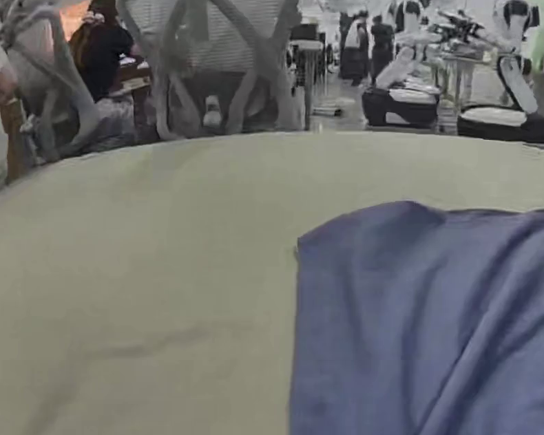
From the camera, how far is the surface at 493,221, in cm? 43.9 centimetres
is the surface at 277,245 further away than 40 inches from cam no
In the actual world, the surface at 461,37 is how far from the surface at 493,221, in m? 3.021 metres
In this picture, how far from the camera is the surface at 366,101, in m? 3.622 metres
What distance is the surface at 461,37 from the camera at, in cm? 278.1 centimetres
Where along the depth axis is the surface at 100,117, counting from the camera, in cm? 150.0 centimetres
